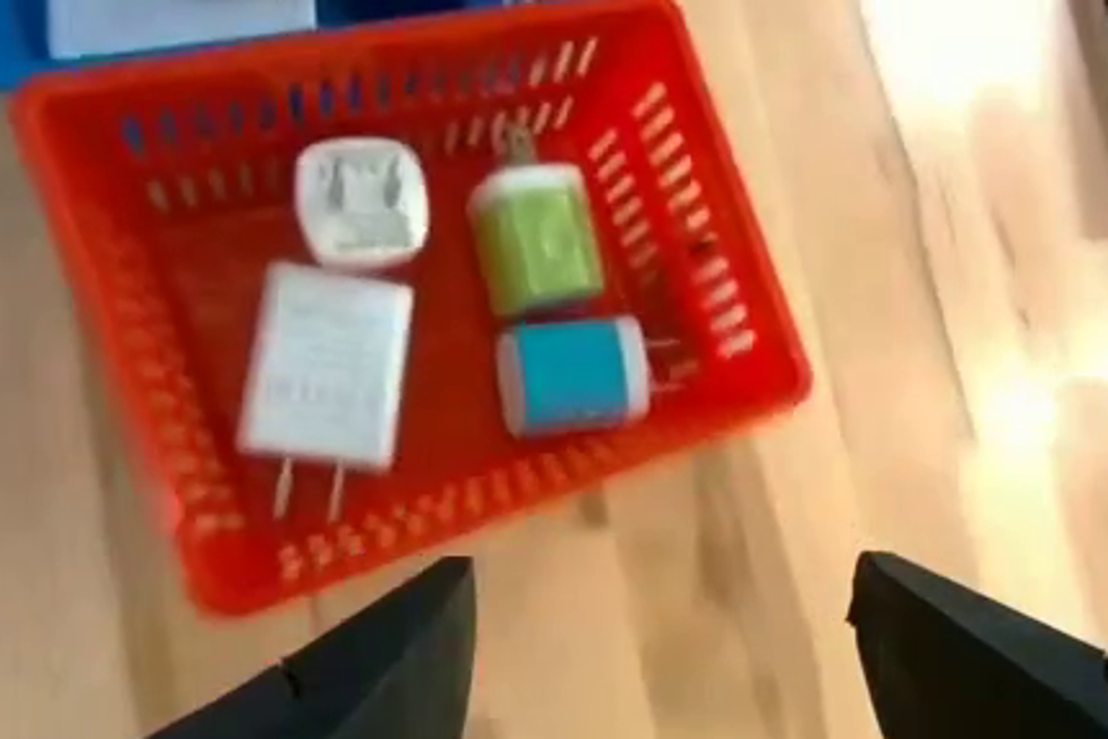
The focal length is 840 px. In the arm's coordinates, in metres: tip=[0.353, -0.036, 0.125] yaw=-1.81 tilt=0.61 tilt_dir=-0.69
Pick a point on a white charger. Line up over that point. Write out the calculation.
White charger: at (331, 343)
Going straight down, the gripper lands at: (504, 611)
Error right in the picture ~ -0.050 m
Error up in the picture ~ 0.065 m
Picture right, in the arm's axes = (cos(yaw), sin(yaw)) = (cos(-1.81), sin(-1.81)) = (-0.237, -0.972)
Picture up, in the arm's axes = (-sin(yaw), cos(yaw)) = (0.972, -0.237)
Move = error right * picture right + error up * picture up = -0.050 * (-0.237, -0.972) + 0.065 * (0.972, -0.237) = (0.075, 0.033) m
Target = tip + move = (0.353, -0.036) + (0.075, 0.033) = (0.428, -0.003) m
Distance to move = sqrt(0.075**2 + 0.033**2) = 0.082 m
Lined up to begin with (within 0.02 m)? 0.082 >= 0.02, so no
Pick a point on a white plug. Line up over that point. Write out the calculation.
White plug: at (359, 176)
Going straight down, the gripper lands at: (504, 611)
Error right in the picture ~ -0.046 m
Error up in the picture ~ 0.104 m
Picture right, in the arm's axes = (cos(yaw), sin(yaw)) = (cos(-1.81), sin(-1.81)) = (-0.237, -0.972)
Picture up, in the arm's axes = (-sin(yaw), cos(yaw)) = (0.972, -0.237)
Move = error right * picture right + error up * picture up = -0.046 * (-0.237, -0.972) + 0.104 * (0.972, -0.237) = (0.112, 0.020) m
Target = tip + move = (0.353, -0.036) + (0.112, 0.020) = (0.465, -0.016) m
Distance to move = sqrt(0.112**2 + 0.020**2) = 0.114 m
Lined up to begin with (within 0.02 m)? 0.114 >= 0.02, so no
